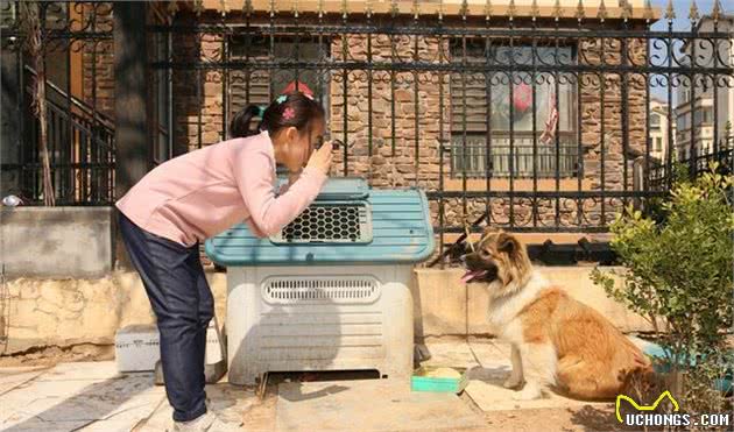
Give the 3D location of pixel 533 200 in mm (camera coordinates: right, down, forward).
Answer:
(1618, -148, 6109)

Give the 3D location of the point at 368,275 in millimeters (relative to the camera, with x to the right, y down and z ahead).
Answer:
(12, 410, 4320)

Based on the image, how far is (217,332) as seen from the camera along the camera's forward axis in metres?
4.51

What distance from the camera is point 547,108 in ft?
37.8

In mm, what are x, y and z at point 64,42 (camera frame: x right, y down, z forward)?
(-2881, -1654, 5973)

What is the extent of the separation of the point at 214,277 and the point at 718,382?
395 centimetres

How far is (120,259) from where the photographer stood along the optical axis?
5.46 meters

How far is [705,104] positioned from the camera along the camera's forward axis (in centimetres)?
3453

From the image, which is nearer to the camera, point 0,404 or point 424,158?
point 0,404

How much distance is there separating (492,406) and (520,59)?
6.67 m

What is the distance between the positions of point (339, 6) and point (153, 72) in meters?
5.19

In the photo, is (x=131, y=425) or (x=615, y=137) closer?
(x=131, y=425)

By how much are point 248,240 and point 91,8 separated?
11.9 ft

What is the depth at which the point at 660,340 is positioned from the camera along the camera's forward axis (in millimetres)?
3355

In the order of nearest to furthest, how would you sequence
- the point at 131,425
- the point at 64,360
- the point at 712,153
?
the point at 131,425 < the point at 64,360 < the point at 712,153

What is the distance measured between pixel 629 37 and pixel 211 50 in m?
6.06

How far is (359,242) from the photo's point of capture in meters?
4.32

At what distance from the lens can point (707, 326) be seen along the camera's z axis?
308 cm

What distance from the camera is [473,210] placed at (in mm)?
9500

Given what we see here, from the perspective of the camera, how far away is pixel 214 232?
10.2 ft

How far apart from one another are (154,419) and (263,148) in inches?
72.9

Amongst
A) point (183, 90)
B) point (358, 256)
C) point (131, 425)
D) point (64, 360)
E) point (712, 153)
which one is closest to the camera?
point (131, 425)

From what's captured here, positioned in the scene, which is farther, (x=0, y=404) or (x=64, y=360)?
(x=64, y=360)
